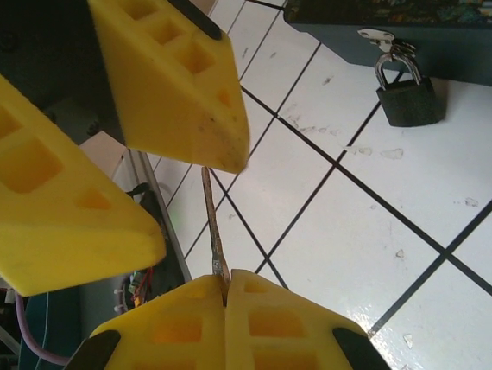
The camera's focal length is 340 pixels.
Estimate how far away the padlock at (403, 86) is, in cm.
21.2
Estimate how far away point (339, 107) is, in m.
0.28
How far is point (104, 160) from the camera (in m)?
0.73
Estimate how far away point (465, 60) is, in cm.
17.3
